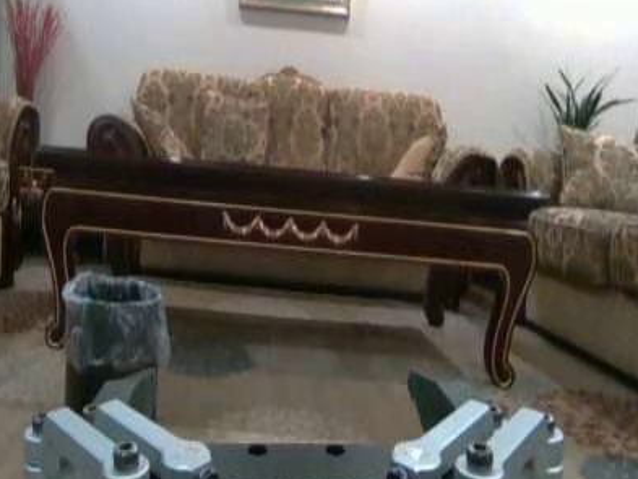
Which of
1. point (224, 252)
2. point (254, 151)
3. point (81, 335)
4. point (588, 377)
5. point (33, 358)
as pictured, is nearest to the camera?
point (81, 335)

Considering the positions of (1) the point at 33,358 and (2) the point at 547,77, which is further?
(2) the point at 547,77

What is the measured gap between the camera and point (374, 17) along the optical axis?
375.2 cm

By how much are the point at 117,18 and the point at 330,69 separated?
1.533 metres

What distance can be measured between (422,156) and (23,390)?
2363 millimetres

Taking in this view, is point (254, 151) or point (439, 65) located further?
point (439, 65)

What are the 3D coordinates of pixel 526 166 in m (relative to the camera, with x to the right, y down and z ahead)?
(0.997, -0.270, 2.679)

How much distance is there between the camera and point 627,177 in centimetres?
250.1

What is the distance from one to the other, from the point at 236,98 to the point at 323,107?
58.3 cm

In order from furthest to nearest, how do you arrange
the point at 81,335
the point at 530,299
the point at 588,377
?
the point at 530,299
the point at 588,377
the point at 81,335

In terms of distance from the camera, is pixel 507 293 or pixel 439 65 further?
pixel 439 65

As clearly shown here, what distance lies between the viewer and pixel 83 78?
354.3 centimetres

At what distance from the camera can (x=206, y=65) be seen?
3.643 metres

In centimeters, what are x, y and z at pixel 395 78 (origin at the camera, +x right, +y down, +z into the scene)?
(53.1, -86.1, 380.1)

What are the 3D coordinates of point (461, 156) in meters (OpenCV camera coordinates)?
(0.753, -0.337, 2.913)

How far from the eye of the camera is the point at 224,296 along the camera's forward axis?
264.8 cm

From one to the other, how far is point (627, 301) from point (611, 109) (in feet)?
7.653

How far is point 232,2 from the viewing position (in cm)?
363.1

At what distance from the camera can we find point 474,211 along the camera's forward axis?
1.810 m

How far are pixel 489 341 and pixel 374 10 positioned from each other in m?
2.395

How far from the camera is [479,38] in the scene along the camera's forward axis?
12.587 ft

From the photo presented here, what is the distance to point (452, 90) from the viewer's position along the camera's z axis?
3848mm

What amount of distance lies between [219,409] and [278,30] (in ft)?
8.833
